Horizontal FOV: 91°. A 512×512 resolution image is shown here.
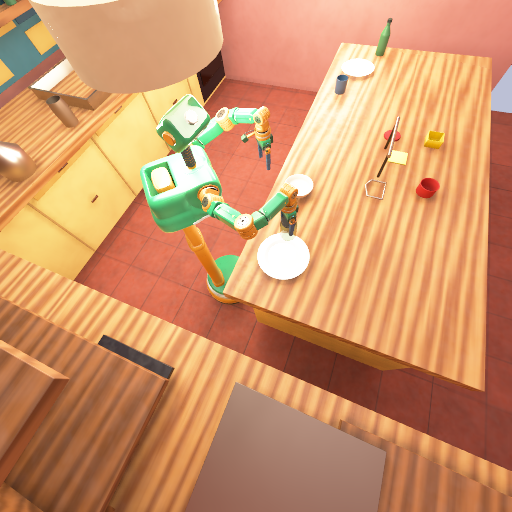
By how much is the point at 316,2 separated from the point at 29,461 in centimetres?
392.6

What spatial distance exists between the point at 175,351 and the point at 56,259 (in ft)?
5.520

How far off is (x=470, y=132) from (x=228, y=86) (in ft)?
10.263

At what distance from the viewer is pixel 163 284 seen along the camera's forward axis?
227.6 centimetres

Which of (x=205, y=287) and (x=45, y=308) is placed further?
(x=205, y=287)

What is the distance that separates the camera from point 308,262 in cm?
122.4

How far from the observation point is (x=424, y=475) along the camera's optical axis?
80.3 centimetres

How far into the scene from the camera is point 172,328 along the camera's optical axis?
3.683 ft

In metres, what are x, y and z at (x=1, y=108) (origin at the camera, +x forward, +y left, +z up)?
(2.046, 2.073, 1.201)

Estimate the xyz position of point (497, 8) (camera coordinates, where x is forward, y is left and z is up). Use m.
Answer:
(2.179, -2.095, 2.147)

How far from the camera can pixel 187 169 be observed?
3.456 feet

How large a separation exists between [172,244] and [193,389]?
5.547ft

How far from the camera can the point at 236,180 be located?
2.765m

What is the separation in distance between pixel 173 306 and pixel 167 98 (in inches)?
85.56

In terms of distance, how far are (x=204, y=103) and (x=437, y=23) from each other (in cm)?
257.0

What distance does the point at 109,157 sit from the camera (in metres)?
2.239

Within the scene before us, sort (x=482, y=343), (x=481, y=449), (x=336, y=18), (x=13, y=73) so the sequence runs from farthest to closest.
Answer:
(x=336, y=18)
(x=13, y=73)
(x=481, y=449)
(x=482, y=343)

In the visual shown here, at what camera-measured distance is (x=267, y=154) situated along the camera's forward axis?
3.591ft

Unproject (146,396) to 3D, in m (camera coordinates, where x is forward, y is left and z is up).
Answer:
(0.777, 0.339, -0.435)

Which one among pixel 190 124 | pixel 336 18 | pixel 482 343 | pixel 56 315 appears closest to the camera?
pixel 190 124

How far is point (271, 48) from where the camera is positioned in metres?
3.110

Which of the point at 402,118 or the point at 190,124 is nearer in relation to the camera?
the point at 190,124

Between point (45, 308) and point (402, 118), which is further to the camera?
point (402, 118)
